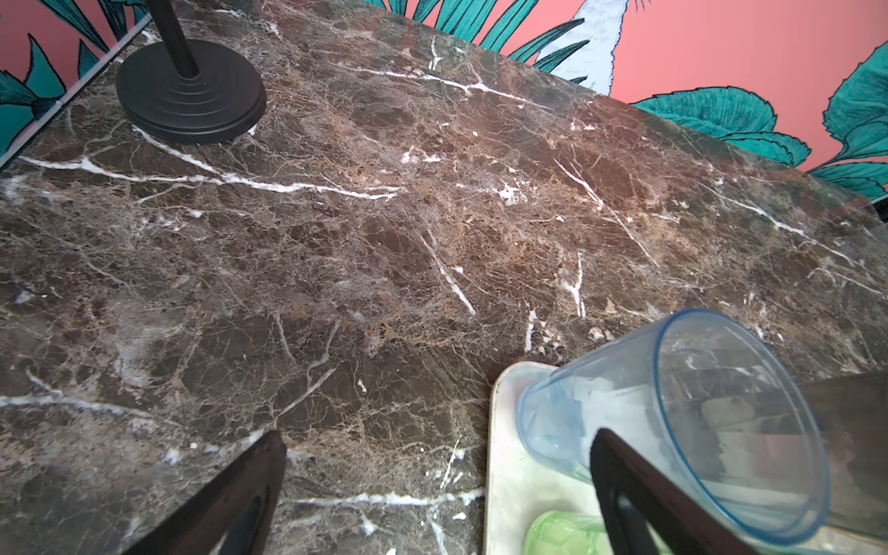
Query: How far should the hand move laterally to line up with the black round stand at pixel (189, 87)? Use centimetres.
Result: left 21.0 cm
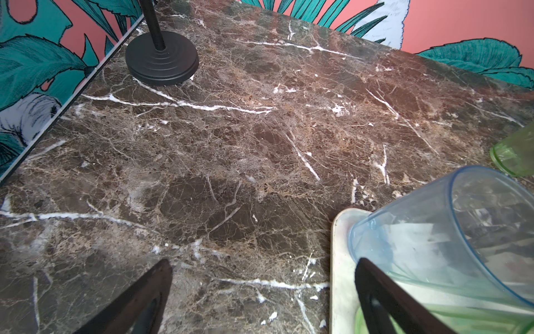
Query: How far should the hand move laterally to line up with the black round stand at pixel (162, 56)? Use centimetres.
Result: left 15.7 cm
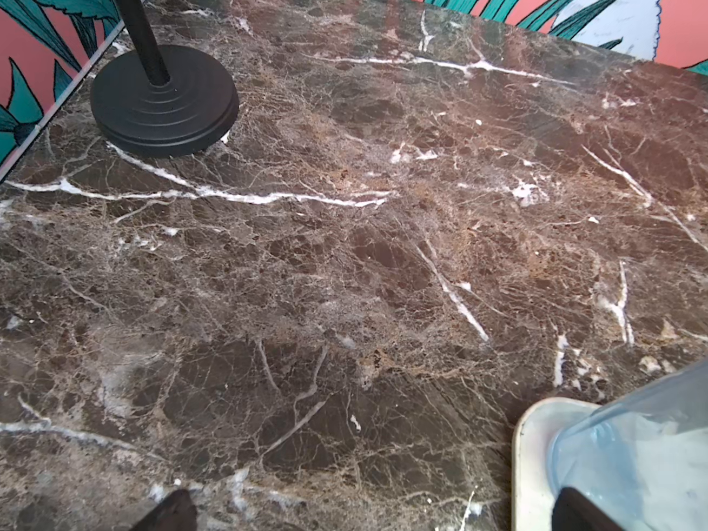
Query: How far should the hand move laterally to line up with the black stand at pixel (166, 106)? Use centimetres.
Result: left 15.9 cm
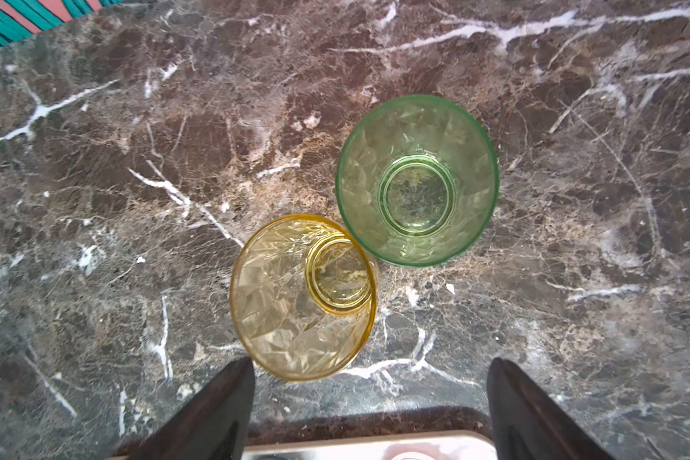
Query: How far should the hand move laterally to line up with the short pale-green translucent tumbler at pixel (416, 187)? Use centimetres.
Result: right 4.3 cm
